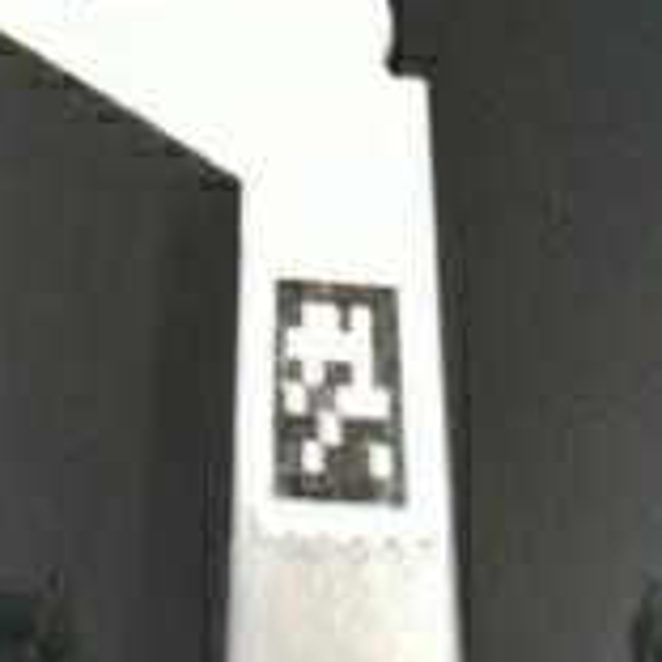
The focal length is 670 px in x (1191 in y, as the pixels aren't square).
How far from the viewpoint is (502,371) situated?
0.135 m

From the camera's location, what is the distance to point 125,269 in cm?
13.4

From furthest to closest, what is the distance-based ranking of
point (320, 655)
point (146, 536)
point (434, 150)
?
1. point (434, 150)
2. point (146, 536)
3. point (320, 655)

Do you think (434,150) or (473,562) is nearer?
(473,562)

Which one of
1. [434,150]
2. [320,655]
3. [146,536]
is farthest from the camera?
[434,150]

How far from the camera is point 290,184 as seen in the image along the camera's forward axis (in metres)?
0.107

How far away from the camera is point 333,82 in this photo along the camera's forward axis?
0.112 metres

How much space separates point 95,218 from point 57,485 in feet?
0.105

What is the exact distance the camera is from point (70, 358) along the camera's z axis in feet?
0.423

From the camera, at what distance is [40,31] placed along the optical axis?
0.477 ft

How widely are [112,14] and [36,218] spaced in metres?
0.032

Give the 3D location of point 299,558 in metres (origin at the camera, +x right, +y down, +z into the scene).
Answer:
(-0.004, 0.017, 0.092)

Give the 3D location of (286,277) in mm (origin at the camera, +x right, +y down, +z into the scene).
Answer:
(-7, -5, 103)

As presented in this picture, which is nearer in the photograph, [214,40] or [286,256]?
[286,256]

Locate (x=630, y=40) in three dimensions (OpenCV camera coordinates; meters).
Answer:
(0.070, -0.038, 0.158)

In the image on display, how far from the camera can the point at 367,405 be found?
0.098m

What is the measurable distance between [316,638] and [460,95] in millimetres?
87

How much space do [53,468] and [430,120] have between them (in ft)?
0.288

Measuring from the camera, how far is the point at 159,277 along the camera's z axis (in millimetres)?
134

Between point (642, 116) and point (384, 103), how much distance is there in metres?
0.075

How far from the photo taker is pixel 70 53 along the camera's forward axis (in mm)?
145

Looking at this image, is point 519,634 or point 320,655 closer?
point 320,655

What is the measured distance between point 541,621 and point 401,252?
0.049 meters
